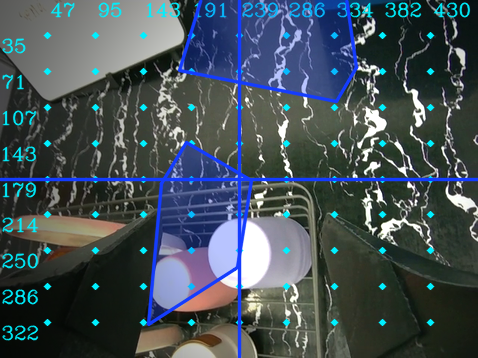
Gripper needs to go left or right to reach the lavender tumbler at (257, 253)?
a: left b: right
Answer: b
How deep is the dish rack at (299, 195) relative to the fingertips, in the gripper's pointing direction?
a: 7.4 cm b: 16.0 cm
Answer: b
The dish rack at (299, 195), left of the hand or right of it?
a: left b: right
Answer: b
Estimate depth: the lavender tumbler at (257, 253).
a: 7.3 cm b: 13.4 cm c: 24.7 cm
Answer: c
